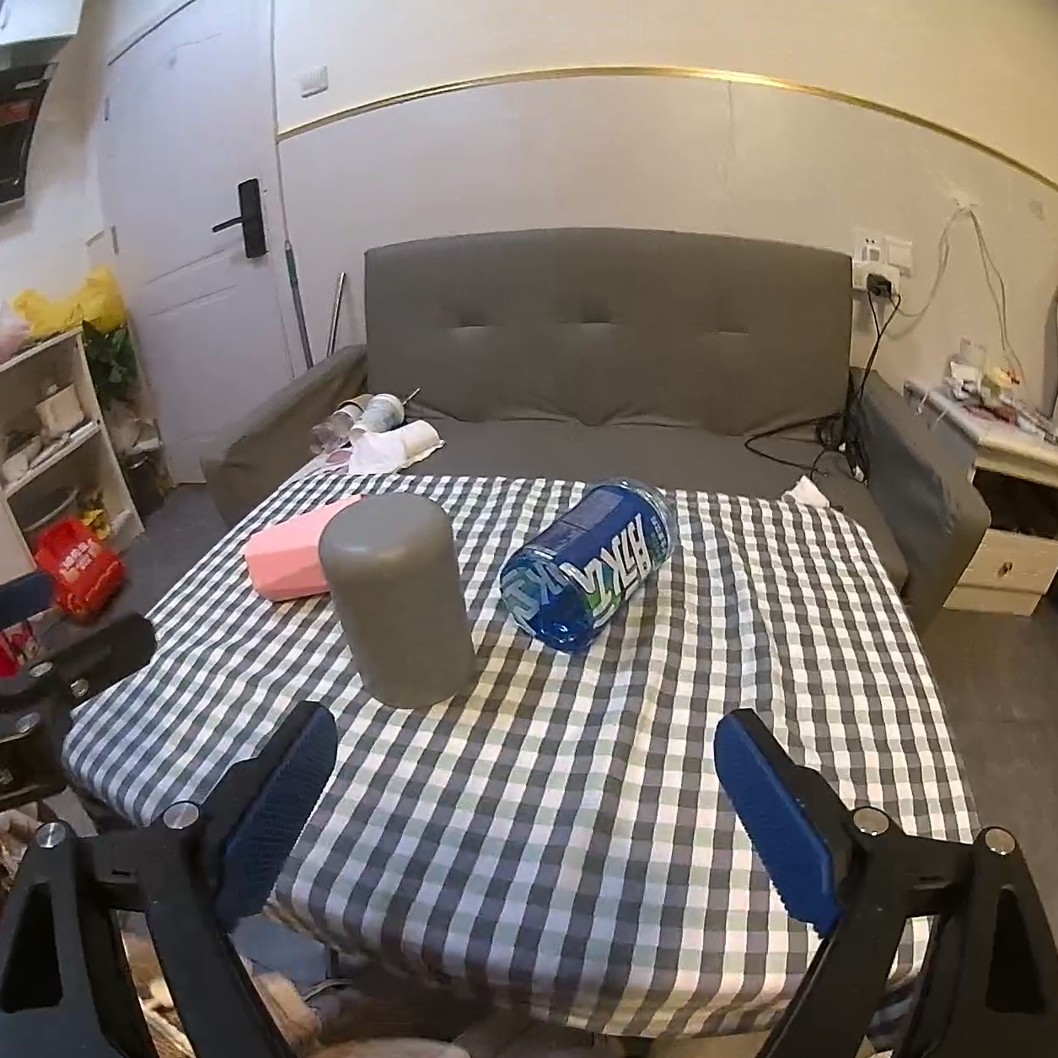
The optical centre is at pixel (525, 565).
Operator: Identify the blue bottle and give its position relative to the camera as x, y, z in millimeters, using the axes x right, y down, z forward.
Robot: (26, 3, 268)
